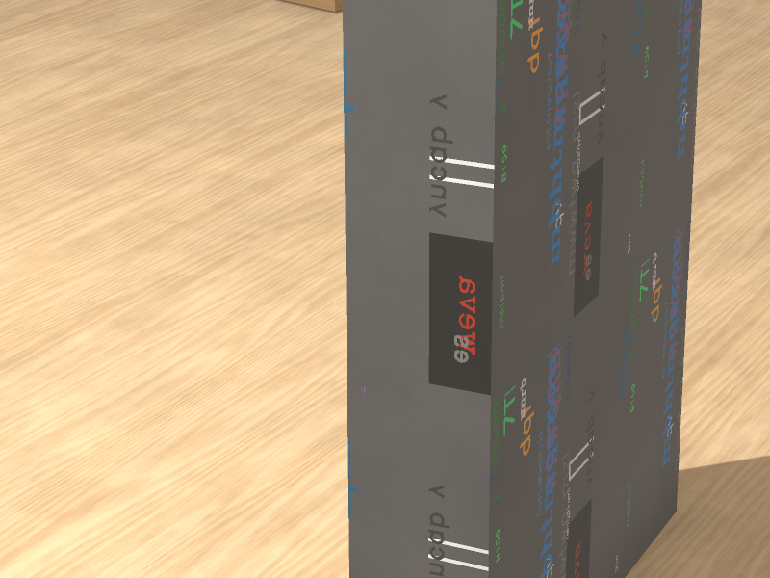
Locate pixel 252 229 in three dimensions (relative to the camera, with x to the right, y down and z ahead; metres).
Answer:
(-0.079, -0.035, 1.268)

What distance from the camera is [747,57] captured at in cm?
163.3

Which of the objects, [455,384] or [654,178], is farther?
[654,178]

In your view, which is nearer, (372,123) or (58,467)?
(372,123)

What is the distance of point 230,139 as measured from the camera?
4.723ft

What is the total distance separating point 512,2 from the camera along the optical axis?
26.02 inches

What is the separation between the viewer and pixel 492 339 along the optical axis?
2.263 ft

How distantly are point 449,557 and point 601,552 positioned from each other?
0.409 ft

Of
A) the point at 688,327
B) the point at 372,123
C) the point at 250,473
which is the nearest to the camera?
the point at 372,123

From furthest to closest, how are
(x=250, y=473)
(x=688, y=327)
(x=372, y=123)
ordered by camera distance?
(x=688, y=327) > (x=250, y=473) > (x=372, y=123)

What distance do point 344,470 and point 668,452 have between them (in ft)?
0.50

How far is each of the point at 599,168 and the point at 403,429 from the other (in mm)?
122

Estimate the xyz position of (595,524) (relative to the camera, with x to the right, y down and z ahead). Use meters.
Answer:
(0.081, 0.091, 0.820)

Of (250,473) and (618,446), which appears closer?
(618,446)

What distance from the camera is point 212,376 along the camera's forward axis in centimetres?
106.3

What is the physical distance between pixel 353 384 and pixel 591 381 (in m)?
0.11

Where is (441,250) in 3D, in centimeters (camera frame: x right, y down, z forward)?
(1.8, -1.2, 68.6)

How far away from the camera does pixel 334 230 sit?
1.27 m

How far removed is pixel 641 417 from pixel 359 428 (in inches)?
6.74

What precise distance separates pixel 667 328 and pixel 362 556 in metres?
0.19

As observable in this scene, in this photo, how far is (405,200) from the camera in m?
0.69

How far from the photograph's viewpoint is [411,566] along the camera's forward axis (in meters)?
0.73

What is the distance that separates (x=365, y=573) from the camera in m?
0.74
